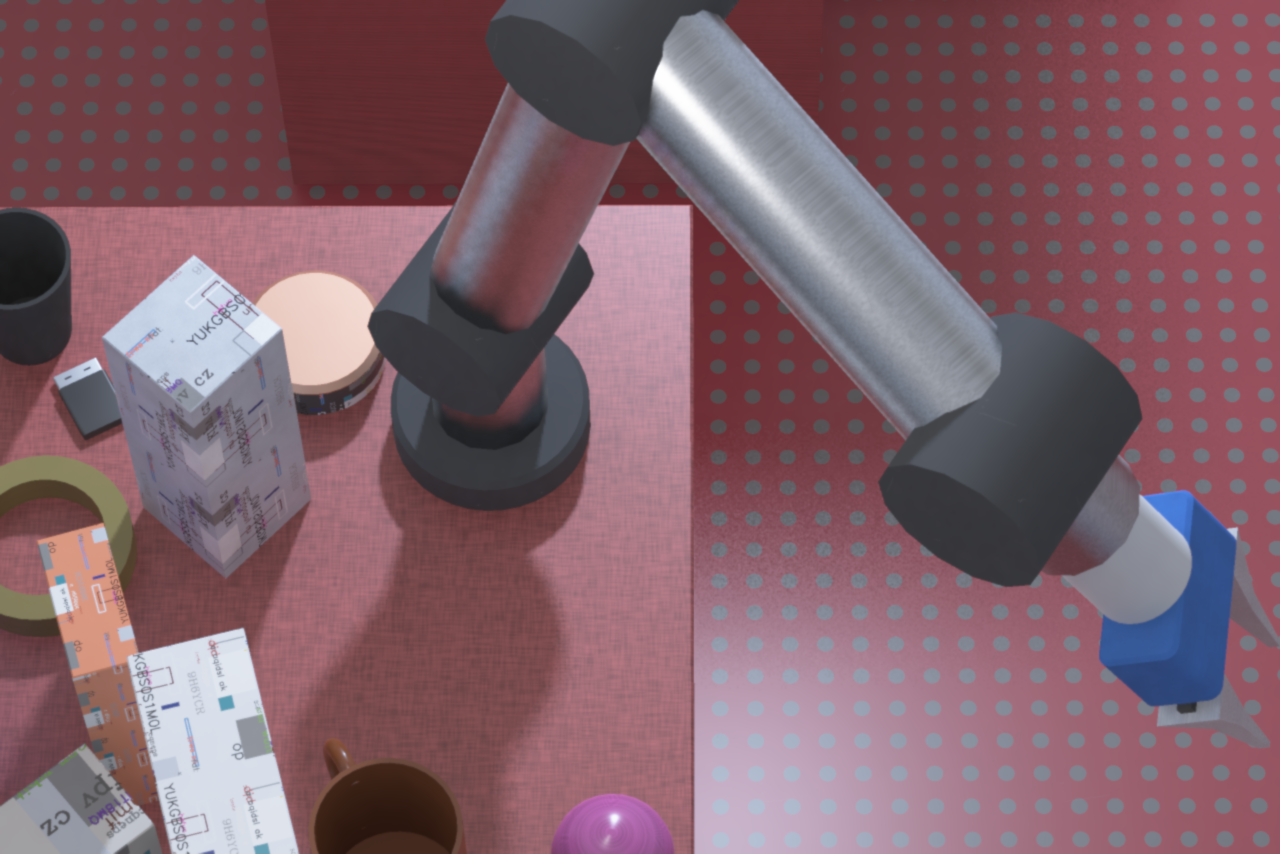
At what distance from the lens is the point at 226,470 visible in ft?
8.416

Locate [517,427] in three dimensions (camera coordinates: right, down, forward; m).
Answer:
(-0.072, 0.000, 2.647)

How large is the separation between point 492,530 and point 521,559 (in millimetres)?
26

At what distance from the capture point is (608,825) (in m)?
2.511

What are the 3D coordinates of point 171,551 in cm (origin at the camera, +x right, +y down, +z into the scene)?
(-27.7, 7.4, 267.2)

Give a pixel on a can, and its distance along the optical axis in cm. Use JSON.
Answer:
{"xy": [325, 338], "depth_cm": 269.8}

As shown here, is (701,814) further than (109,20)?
No

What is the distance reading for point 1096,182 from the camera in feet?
12.471

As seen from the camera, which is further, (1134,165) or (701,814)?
(1134,165)

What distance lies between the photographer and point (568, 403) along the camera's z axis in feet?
8.779

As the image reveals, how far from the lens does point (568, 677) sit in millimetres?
2631

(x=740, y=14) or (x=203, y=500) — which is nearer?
(x=203, y=500)

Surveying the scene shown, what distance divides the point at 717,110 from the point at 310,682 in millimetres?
598

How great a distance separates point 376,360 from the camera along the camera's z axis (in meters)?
2.698

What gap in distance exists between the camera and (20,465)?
267.3cm

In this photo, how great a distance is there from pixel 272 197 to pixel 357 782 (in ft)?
4.468

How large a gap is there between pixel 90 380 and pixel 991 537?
756 millimetres

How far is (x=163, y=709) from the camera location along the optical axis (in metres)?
2.313
